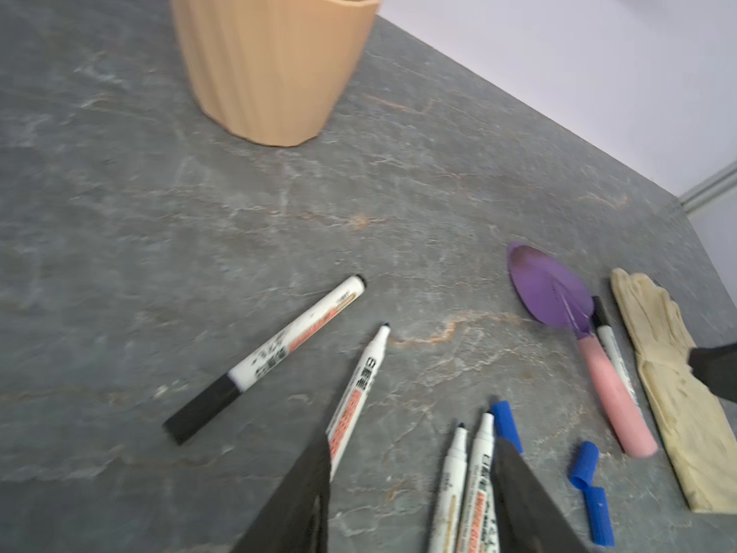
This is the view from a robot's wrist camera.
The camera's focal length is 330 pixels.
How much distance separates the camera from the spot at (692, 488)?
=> 27.6 cm
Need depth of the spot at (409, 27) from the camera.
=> 49.0 cm
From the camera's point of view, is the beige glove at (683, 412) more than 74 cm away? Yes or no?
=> no
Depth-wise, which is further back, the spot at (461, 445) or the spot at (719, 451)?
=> the spot at (719, 451)
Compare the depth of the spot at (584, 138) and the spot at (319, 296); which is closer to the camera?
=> the spot at (319, 296)
